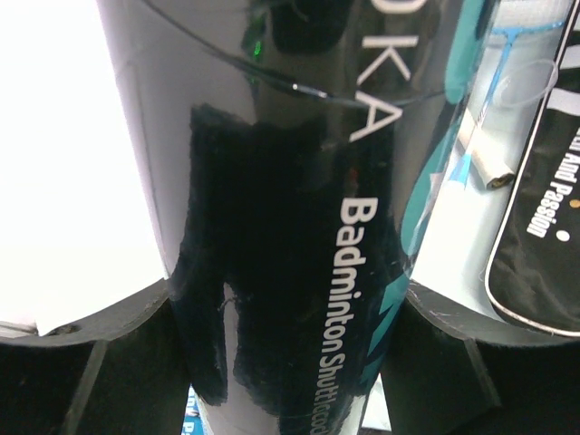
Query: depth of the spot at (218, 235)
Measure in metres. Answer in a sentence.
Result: The camera sees the spot at (218, 235) at a depth of 0.067 metres.
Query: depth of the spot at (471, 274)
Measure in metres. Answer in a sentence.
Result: The camera sees the spot at (471, 274) at a depth of 0.370 metres.
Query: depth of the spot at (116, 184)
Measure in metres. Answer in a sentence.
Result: The camera sees the spot at (116, 184) at a depth of 0.656 metres.
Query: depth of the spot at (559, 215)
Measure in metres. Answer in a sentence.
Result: The camera sees the spot at (559, 215) at a depth of 0.344 metres.
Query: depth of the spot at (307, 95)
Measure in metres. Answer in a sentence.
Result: The camera sees the spot at (307, 95) at a depth of 0.052 metres.
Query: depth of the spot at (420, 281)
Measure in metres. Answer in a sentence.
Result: The camera sees the spot at (420, 281) at a depth of 0.391 metres.
